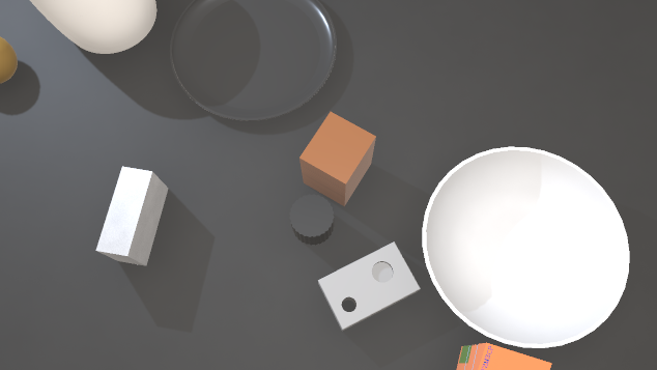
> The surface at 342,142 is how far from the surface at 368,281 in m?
roughly 0.108 m
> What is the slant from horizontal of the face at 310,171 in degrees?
roughly 90 deg
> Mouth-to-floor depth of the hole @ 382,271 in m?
roughly 0.004 m
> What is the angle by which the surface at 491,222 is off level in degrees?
roughly 0 deg
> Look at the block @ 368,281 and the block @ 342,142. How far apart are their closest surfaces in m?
roughly 0.048 m
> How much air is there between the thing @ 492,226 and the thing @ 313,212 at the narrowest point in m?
roughly 0.068 m
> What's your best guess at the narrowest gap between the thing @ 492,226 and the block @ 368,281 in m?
roughly 0.013 m
